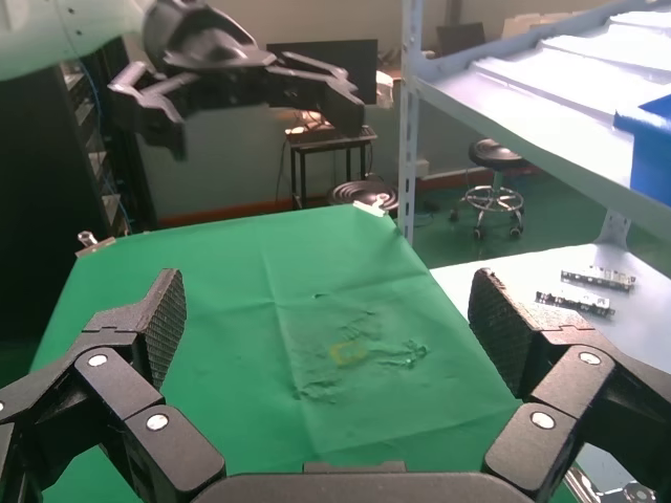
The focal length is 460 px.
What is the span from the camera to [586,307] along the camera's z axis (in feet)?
2.163

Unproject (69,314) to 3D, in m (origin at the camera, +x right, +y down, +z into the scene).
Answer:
(-0.354, 0.085, 0.581)

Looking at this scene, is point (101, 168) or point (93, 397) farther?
point (101, 168)

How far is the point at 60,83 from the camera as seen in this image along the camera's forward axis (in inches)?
46.72

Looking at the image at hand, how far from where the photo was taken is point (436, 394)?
47.5cm

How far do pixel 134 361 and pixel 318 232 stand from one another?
0.649 m

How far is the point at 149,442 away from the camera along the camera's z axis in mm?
73

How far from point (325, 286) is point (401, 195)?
19.4 centimetres

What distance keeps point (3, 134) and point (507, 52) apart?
129.9cm

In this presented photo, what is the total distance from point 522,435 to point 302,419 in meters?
0.400

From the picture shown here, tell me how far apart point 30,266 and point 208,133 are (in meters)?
0.836

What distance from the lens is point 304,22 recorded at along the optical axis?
193.6 centimetres

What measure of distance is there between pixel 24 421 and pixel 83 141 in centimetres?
143.4

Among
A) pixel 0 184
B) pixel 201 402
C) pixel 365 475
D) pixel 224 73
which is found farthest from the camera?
pixel 0 184

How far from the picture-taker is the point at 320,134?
69.19 inches

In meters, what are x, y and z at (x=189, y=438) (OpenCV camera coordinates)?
(-0.025, 0.032, 0.075)

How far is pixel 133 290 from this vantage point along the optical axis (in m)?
0.624

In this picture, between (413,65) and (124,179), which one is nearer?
(413,65)

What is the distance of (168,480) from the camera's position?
6.8 centimetres

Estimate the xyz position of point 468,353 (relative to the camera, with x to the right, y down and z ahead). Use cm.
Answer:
(14.8, 11.5, 52.2)

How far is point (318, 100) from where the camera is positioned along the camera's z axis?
0.276m

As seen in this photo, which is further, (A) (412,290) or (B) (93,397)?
(A) (412,290)

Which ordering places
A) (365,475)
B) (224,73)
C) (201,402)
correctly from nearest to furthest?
(365,475)
(224,73)
(201,402)
